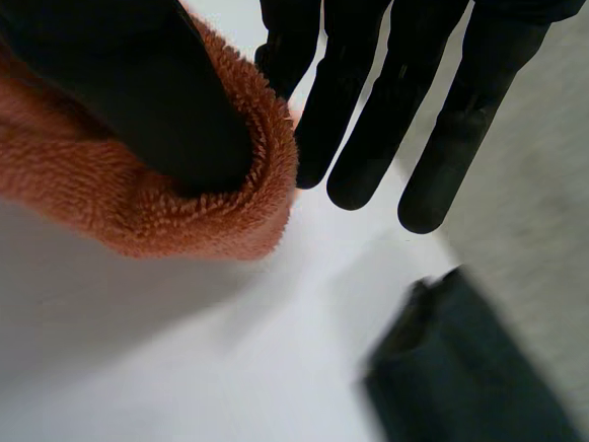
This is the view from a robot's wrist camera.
viewer distance to the point at (363, 373) = 266 mm
viewer distance to the point at (158, 416) = 150 mm
viewer distance to the point at (583, 113) = 505 mm
